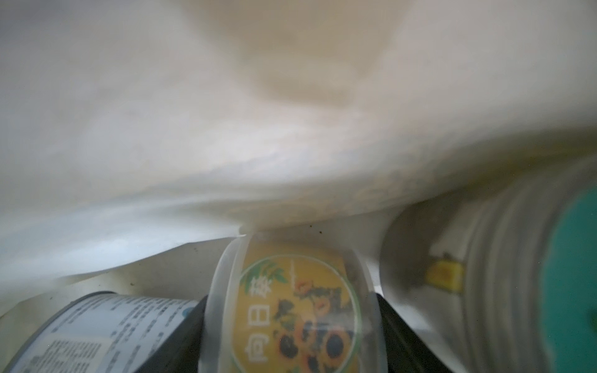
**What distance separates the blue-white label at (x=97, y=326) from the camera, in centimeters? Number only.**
9

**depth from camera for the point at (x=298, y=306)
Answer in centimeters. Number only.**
7

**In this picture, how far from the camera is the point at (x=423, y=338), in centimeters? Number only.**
10

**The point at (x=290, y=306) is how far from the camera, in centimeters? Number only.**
7

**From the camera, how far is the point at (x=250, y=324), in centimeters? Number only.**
7

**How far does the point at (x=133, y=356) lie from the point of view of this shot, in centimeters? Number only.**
8

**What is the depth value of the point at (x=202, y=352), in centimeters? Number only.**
7

